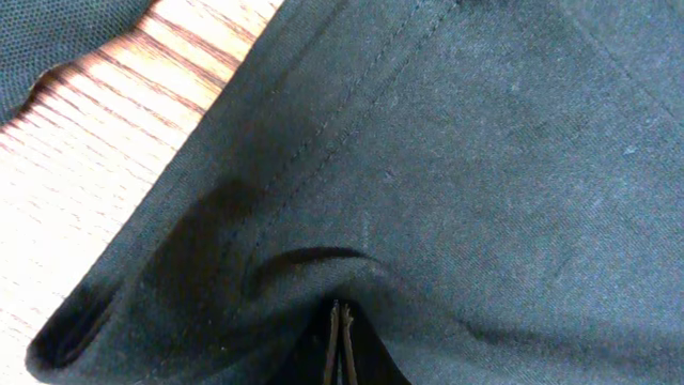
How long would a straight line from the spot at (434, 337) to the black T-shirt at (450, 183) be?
4.4 cm.
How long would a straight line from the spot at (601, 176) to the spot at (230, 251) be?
10.6 cm.
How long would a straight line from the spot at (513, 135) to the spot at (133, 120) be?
10.1 cm.
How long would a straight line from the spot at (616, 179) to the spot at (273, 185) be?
9.7 cm.
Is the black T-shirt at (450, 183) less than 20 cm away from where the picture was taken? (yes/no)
Yes.
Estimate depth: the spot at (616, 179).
9.8 cm.
